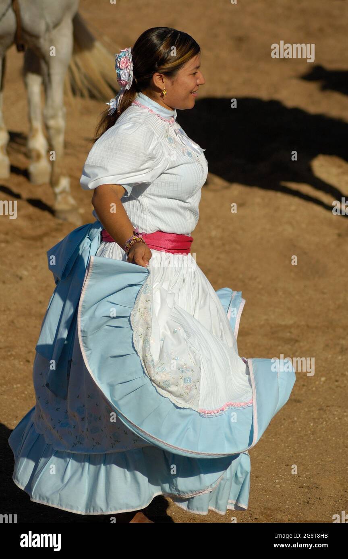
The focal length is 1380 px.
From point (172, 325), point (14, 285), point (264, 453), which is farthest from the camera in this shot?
point (14, 285)

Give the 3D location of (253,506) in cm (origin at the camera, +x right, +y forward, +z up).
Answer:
(34, 599, -98)

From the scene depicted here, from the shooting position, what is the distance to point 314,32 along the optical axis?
23.1 m

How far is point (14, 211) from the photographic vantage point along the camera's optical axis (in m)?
12.1

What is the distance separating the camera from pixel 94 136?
4.89 metres

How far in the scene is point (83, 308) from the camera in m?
4.02

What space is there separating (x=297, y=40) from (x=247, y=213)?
9.34 meters

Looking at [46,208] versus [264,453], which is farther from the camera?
[46,208]

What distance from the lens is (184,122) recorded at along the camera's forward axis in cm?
1787

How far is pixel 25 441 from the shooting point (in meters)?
4.96

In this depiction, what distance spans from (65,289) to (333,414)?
312 centimetres

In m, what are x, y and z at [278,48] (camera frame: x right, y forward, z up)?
(1.66, 22.08, 3.70)

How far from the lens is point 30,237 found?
11.5 meters

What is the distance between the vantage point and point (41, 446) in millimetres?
4828

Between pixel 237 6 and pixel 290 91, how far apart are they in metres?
5.47

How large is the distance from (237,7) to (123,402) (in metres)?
21.3

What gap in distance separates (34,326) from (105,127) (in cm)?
464

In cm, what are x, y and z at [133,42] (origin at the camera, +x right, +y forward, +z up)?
(-61, 2081, 358)

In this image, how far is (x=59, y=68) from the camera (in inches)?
441

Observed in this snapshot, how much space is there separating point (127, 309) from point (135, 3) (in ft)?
68.4
